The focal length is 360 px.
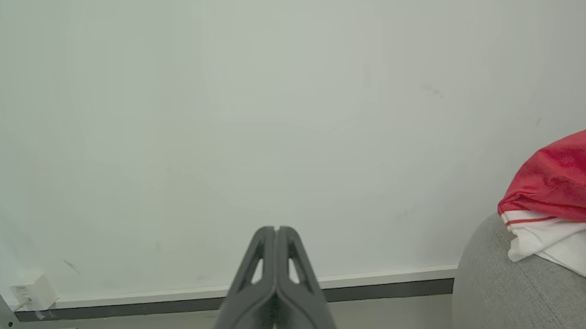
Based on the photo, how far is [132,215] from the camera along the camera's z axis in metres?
0.780

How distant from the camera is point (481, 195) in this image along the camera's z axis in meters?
0.661

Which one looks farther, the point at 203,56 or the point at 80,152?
the point at 80,152

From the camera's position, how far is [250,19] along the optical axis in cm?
61.4

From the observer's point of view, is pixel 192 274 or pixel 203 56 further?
pixel 192 274

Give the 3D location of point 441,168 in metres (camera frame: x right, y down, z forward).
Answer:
(0.267, 0.008, 0.653)

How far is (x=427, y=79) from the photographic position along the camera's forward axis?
1.999ft

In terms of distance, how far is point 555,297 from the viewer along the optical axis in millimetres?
289

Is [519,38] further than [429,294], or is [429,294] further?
[429,294]

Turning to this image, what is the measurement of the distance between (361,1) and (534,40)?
0.268 metres

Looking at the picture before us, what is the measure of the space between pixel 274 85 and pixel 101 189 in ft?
1.486

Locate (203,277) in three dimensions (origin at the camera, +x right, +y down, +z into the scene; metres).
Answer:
(-0.216, 0.271, 0.815)

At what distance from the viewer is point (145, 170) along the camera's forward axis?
73.7 cm

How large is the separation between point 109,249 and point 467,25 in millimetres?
863

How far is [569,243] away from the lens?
0.318m

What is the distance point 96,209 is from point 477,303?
77.6 centimetres

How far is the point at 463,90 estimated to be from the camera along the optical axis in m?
0.607

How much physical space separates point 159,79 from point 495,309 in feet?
2.076

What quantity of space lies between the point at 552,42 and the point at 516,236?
1.230ft

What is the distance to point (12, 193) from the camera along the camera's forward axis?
0.805 m

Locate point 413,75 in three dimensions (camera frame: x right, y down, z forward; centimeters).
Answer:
(19.5, -14.3, 60.9)
